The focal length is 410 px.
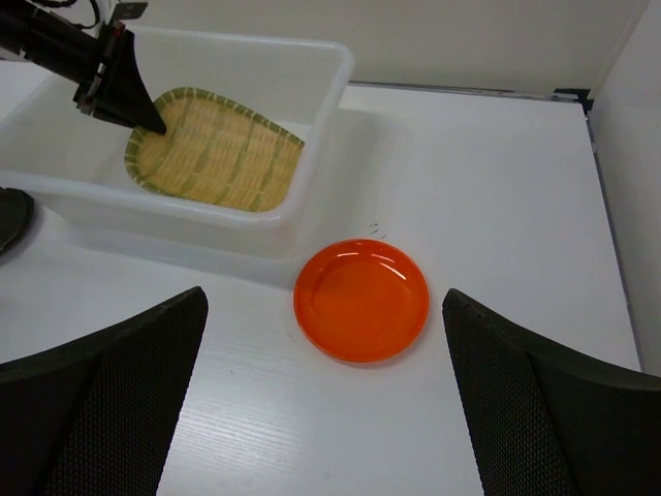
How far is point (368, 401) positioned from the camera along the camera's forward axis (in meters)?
0.404

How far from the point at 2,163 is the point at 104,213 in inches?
5.31

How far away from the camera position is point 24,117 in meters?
0.489

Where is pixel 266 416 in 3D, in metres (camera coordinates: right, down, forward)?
(-0.072, 0.170, 0.401)

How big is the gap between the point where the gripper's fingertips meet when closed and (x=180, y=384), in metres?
0.055

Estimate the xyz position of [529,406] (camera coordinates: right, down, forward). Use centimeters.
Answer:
(3.8, 3.3, 8.1)

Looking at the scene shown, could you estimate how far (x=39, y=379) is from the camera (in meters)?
0.069

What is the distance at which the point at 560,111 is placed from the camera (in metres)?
0.626

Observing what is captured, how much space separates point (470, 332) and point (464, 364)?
0.040ft

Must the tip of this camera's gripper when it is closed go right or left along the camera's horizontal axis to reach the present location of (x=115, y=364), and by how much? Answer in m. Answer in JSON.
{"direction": "left", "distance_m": 0.044}

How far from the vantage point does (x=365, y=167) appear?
0.577 metres

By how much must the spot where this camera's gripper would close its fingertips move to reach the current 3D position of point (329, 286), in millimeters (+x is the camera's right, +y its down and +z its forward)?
(-5, 29, 322)

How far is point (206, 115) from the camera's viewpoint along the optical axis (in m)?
0.535

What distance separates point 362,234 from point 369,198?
0.190 ft

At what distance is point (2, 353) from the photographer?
1.479 ft

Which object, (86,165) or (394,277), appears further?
(86,165)

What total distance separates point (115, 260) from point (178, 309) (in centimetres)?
45.4

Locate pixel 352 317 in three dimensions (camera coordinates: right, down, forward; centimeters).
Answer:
(1.4, 8.0, 45.0)

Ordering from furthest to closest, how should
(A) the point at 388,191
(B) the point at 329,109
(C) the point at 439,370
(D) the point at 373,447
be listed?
(A) the point at 388,191
(B) the point at 329,109
(C) the point at 439,370
(D) the point at 373,447

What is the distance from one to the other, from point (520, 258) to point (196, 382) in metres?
0.392

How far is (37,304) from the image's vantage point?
48.3 centimetres

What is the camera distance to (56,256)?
518mm

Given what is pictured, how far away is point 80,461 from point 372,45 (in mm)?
699

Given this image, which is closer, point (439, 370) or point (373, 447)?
point (373, 447)

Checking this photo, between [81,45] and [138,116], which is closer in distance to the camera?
[81,45]

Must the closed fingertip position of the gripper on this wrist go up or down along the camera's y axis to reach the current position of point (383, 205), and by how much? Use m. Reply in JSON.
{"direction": "up", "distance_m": 0.072}

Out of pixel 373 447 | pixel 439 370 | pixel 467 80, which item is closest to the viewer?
pixel 373 447
